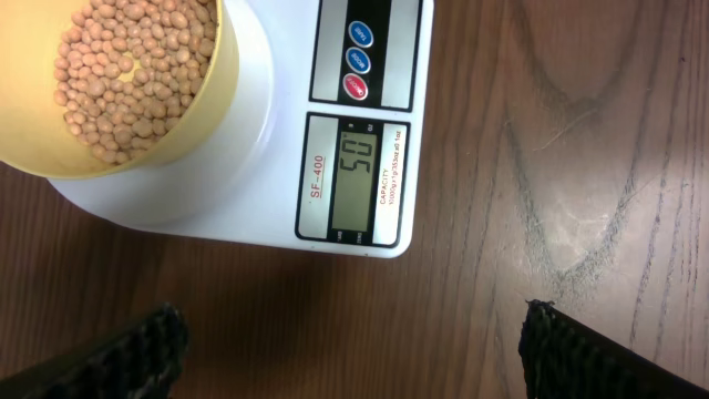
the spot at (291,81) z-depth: 19.7 cm
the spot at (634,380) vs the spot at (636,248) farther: the spot at (636,248)
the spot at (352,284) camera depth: 20.8 cm
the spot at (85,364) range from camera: 6.4 cm
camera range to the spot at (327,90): 19.8 cm
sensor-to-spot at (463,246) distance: 20.3 cm
